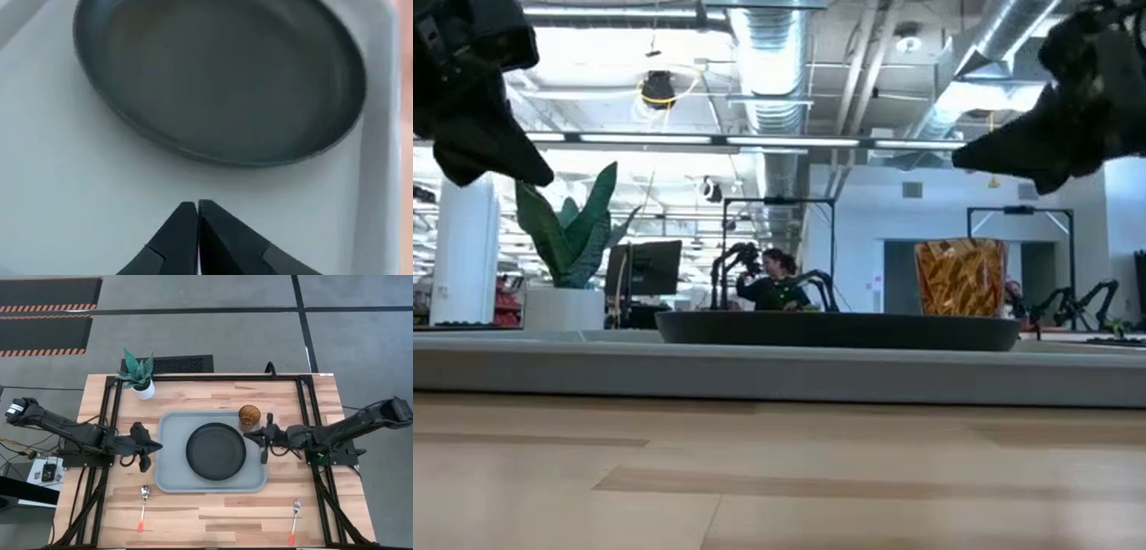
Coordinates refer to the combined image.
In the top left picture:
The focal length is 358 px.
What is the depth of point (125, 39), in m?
0.318
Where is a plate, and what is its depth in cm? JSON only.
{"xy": [220, 52], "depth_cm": 33.4}
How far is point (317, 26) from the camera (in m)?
0.340
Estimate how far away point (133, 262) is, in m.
0.067
